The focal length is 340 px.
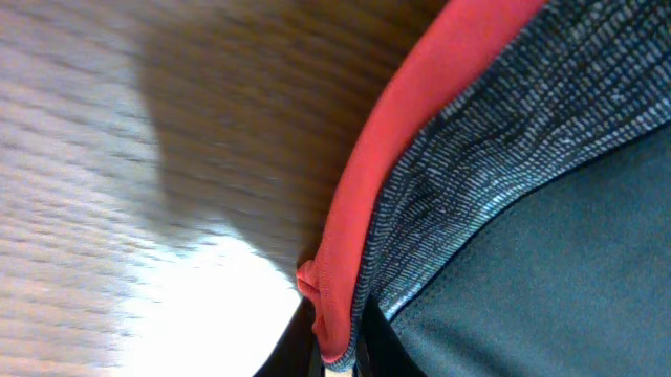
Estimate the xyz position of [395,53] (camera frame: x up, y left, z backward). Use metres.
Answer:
(0.026, -0.011, -0.067)

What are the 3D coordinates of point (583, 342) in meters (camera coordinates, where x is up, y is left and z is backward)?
(-0.061, -0.097, -0.133)

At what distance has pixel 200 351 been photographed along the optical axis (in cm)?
10.1

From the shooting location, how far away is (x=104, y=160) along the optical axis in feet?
0.223

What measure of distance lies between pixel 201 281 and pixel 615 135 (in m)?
0.115

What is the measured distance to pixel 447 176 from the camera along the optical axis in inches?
3.34

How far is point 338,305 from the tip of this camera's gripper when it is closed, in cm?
1.7

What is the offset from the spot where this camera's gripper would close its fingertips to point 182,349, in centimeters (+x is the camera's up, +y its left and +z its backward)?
(-1.3, 4.4, -0.4)

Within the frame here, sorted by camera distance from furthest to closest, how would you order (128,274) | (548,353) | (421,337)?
(548,353) → (421,337) → (128,274)

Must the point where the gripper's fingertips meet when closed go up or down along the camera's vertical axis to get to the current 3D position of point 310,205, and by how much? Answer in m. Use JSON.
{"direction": "up", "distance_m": 0.030}

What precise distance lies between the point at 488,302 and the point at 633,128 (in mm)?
63

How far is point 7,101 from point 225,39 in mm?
40

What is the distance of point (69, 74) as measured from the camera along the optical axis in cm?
5.9

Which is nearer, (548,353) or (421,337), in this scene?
(421,337)

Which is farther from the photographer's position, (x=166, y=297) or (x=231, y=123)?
(x=166, y=297)

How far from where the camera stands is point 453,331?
11.3cm

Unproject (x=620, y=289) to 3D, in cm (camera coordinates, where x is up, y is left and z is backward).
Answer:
(-3.5, -9.9, -11.8)

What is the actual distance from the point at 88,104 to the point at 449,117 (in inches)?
2.85

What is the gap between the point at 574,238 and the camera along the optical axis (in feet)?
0.338

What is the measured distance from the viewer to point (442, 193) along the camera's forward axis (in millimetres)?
87

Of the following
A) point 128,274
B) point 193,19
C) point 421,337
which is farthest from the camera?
point 421,337

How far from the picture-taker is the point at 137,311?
89 mm

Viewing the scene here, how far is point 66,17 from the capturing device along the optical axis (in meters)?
0.055

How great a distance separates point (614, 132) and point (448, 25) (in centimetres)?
5.9

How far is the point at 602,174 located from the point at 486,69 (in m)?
0.054

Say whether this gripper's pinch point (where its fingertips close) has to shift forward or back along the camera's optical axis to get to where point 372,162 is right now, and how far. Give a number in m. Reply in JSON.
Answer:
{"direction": "back", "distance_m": 0.021}
